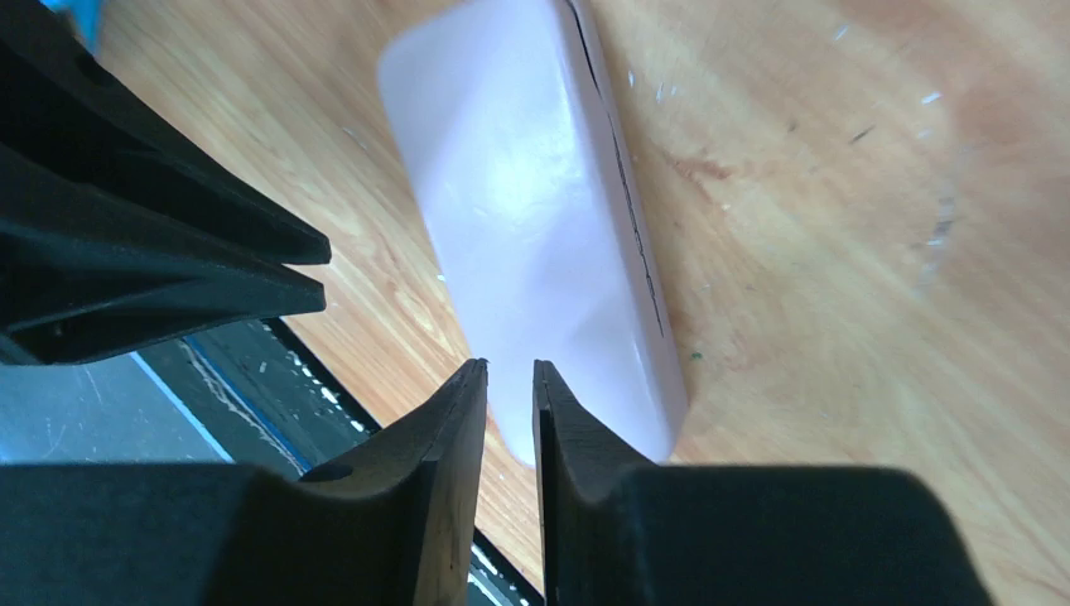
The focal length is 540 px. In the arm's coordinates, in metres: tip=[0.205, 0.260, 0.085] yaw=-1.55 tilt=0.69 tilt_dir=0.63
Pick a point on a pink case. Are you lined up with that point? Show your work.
Pink case: at (496, 94)
Where the gripper would land if lowered straight down: (560, 327)
Offset right in the image: about -0.020 m
Offset up in the image: about 0.073 m
Image right, in the arm's axes = (cos(yaw), sin(yaw)) = (cos(-1.55), sin(-1.55)) = (0.021, -1.000)
Image up, in the arm's axes = (-sin(yaw), cos(yaw)) = (1.000, 0.021)
Move = offset right * image right + offset up * image up = -0.020 * (0.021, -1.000) + 0.073 * (1.000, 0.021) = (0.073, 0.022) m
Target = tip + move = (0.205, 0.260) + (0.073, 0.022) = (0.278, 0.282) m
Length of the move = sqrt(0.073^2 + 0.022^2) = 0.076 m
Lined up (within 0.02 m)? 0.076 >= 0.02, so no
